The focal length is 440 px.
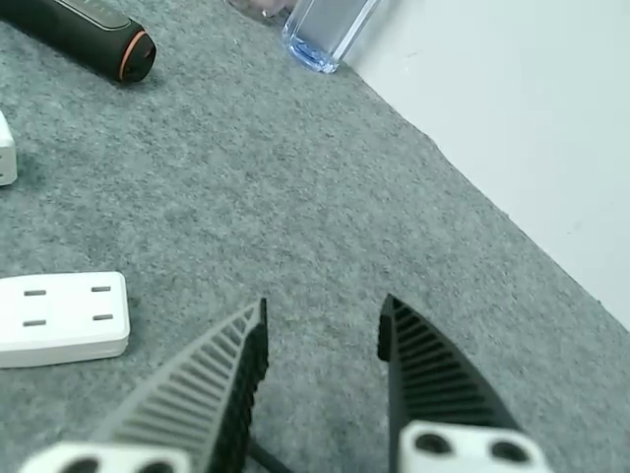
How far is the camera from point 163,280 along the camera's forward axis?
21.5cm

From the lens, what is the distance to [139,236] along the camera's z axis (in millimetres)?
222

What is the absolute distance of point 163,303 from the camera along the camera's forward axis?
0.208 m

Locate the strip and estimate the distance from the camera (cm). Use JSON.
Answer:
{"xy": [64, 317], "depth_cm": 16.3}

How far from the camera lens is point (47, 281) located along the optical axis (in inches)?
6.59

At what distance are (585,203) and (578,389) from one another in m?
0.174

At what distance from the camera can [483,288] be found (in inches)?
13.92

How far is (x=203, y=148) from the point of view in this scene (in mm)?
282

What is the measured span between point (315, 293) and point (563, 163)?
0.293m

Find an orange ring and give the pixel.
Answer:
(126, 56)

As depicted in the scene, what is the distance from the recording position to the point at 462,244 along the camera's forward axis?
375 mm

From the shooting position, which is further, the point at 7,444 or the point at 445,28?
the point at 445,28

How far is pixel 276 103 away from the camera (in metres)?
0.353

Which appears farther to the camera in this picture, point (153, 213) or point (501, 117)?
point (501, 117)

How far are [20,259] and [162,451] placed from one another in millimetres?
153

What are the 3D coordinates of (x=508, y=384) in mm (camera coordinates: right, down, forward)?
(132, 99, 301)

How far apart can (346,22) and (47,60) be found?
0.806ft

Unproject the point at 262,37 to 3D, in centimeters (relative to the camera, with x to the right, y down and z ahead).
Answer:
(-4.6, -18.1, 40.4)

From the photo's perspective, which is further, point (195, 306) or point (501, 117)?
point (501, 117)
